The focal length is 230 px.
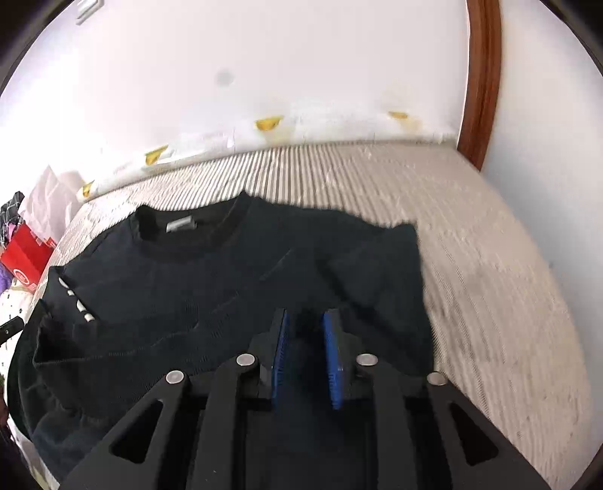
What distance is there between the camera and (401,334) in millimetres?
147

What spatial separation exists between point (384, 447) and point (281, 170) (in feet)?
1.118

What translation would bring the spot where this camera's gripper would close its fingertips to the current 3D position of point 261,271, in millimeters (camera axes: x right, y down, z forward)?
(-39, -22, 68)

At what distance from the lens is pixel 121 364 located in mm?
140

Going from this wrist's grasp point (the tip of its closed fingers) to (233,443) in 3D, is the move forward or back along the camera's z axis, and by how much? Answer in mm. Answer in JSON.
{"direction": "back", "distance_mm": 88}

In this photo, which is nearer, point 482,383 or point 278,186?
point 482,383

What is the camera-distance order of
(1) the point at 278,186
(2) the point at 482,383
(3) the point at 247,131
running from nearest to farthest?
1. (2) the point at 482,383
2. (1) the point at 278,186
3. (3) the point at 247,131

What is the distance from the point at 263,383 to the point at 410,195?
0.930 ft

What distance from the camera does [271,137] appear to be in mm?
355

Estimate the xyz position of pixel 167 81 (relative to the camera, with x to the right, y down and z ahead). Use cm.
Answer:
(-25.9, -32.4, 28.5)

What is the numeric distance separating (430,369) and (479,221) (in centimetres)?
21.3

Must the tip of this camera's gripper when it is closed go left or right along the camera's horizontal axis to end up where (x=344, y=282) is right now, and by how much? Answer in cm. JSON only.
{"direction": "right", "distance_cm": 2.9}

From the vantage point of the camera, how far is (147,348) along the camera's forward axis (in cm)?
15.3

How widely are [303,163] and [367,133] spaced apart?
13.4 centimetres

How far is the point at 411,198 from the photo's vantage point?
0.893 ft

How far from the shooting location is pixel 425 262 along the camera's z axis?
209 millimetres

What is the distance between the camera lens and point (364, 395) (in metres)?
0.063

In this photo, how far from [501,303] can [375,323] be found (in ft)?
0.489

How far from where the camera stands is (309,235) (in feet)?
0.717

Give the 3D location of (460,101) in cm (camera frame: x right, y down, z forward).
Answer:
(34.6, -34.4, 34.7)

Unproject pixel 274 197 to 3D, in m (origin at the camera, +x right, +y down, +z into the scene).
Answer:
(-0.040, -0.073, 0.288)

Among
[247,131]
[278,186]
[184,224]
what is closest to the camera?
[184,224]

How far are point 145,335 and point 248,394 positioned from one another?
0.531 feet

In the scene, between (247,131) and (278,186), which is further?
(247,131)

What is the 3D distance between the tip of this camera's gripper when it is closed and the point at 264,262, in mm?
88

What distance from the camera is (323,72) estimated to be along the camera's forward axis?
0.320 m

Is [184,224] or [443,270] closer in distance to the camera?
[443,270]
